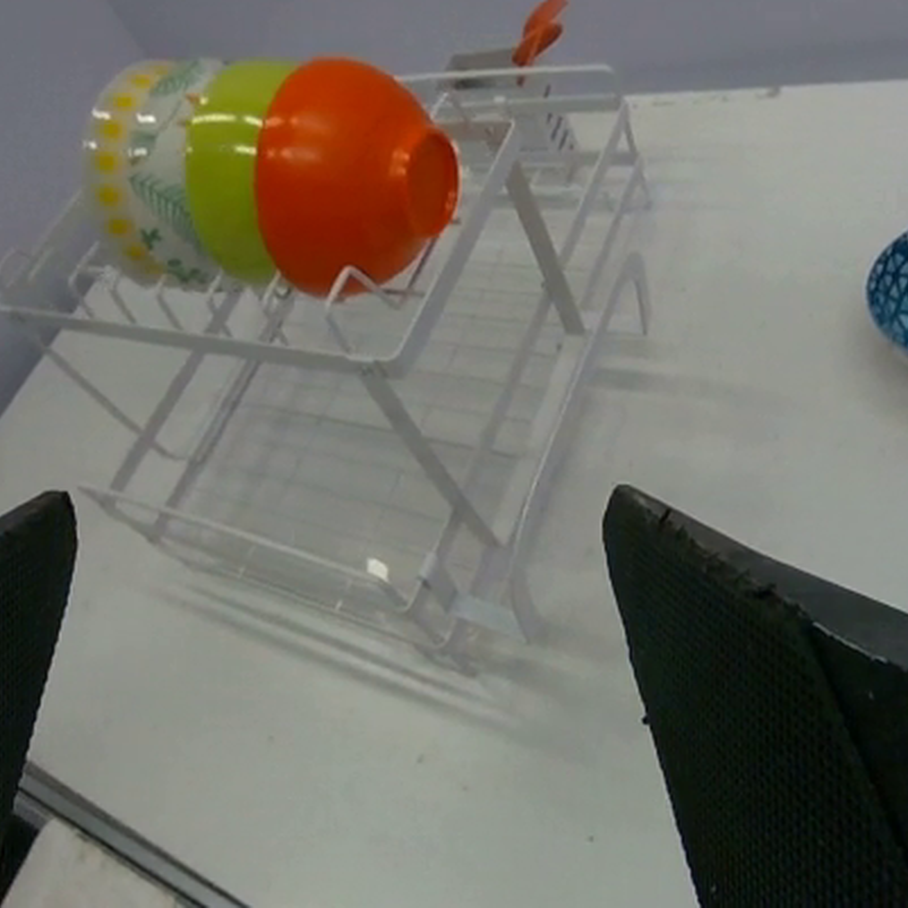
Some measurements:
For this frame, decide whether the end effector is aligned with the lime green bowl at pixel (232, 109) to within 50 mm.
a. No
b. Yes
a. No
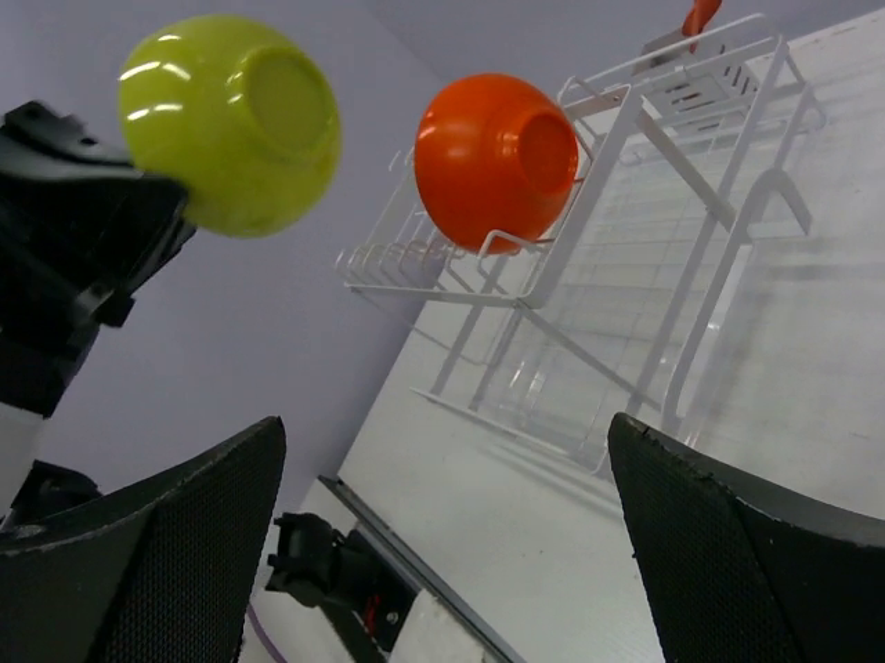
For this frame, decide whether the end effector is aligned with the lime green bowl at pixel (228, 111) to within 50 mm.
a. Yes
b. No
b. No
